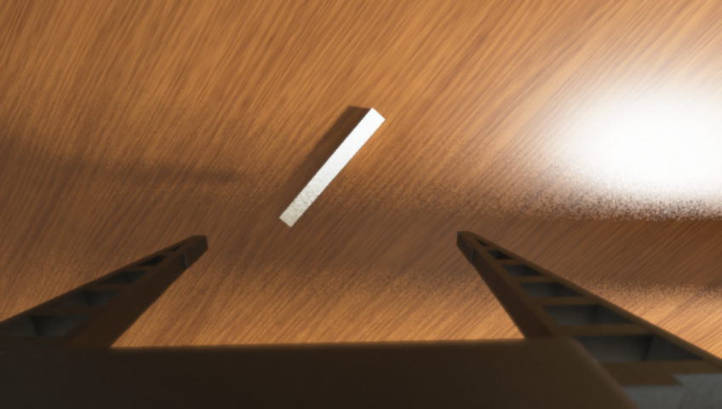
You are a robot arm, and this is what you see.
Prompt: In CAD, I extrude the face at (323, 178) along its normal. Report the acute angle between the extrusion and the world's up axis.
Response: 0 degrees

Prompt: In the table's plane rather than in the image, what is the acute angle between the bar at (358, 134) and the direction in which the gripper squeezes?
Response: 48 degrees

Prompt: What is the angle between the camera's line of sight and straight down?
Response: 16 degrees

